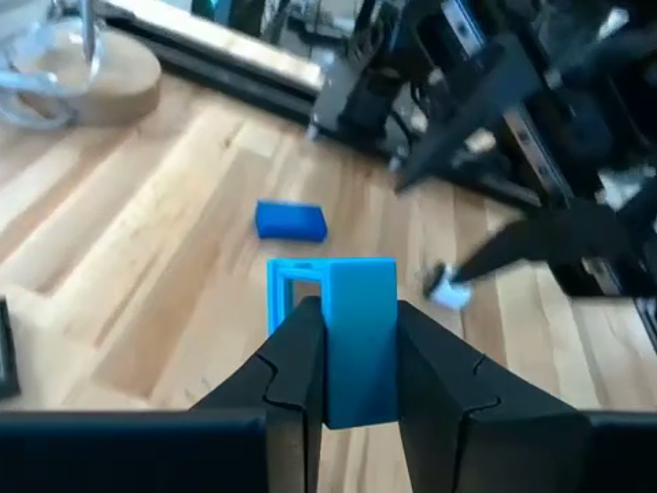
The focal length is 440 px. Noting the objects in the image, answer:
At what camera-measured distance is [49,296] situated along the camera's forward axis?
29.7cm

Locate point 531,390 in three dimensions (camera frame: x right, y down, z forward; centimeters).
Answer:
(3.0, 2.1, 6.5)

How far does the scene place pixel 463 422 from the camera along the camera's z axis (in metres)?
0.064

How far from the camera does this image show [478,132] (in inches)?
7.95

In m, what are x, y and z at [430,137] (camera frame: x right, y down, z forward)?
(0.046, -0.050, 0.205)

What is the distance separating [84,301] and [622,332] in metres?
0.517

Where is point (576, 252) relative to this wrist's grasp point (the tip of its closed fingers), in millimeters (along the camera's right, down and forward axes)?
(111, -17, 103)

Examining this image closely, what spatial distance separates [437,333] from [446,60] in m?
0.200

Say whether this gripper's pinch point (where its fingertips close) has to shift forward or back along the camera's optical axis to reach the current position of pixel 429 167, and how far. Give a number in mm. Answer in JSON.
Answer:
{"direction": "forward", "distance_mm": 87}

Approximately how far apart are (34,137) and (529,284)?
0.512m

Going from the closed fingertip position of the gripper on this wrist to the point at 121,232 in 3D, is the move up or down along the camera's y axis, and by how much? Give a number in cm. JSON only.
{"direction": "up", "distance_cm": 3.2}

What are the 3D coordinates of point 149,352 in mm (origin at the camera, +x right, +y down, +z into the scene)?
(-121, 72, 294)

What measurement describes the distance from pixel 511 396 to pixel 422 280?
14.79 inches

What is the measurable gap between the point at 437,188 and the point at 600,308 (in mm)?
225

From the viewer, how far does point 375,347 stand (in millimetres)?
92

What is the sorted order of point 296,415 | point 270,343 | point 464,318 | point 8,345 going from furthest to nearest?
1. point 464,318
2. point 8,345
3. point 270,343
4. point 296,415

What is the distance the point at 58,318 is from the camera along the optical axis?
0.946 ft

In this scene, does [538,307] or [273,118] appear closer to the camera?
[538,307]

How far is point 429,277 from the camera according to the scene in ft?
1.400

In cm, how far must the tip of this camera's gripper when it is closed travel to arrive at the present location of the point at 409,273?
33.2

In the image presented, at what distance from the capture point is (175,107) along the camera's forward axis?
1.626ft

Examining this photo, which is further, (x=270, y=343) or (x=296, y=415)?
(x=270, y=343)

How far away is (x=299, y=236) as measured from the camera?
408 millimetres

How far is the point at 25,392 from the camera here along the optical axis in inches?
9.91

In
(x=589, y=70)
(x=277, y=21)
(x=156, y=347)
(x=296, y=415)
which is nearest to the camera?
(x=296, y=415)

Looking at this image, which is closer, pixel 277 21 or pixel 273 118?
pixel 273 118
